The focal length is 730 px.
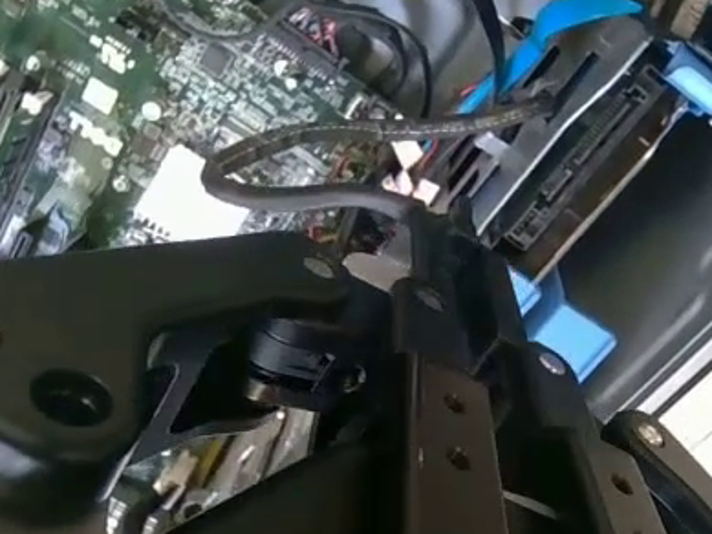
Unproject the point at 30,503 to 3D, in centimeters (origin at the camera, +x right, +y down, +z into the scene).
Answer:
(-3.1, 2.3, 7.2)

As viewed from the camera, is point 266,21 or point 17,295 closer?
point 17,295

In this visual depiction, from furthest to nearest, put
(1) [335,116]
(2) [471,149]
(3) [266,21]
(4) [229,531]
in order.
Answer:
(1) [335,116], (3) [266,21], (2) [471,149], (4) [229,531]

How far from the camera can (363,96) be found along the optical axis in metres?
0.321

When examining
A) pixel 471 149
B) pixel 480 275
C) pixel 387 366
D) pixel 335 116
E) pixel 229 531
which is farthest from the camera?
pixel 335 116

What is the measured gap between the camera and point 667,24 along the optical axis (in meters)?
0.138

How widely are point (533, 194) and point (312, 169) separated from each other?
0.516ft

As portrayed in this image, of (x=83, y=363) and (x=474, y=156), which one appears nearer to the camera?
(x=83, y=363)

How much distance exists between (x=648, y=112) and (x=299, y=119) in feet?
0.589

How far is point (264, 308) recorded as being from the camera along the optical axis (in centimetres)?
10.2

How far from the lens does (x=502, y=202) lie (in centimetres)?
20.8

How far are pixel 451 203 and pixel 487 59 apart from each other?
0.088 metres

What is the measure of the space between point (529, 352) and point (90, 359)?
7.0 centimetres

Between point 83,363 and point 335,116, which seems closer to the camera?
point 83,363

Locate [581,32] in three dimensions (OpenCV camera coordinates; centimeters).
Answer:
(6.5, -6.8, 20.6)

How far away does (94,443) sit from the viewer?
2.81 inches

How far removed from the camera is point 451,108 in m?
0.323

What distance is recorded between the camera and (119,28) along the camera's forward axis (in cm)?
32.5

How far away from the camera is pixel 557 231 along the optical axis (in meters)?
0.202

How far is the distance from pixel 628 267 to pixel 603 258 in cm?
2.4

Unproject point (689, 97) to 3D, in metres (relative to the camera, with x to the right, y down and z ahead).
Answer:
(0.083, -0.042, 0.175)

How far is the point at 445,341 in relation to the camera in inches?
4.30

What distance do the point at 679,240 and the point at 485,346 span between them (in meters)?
0.152
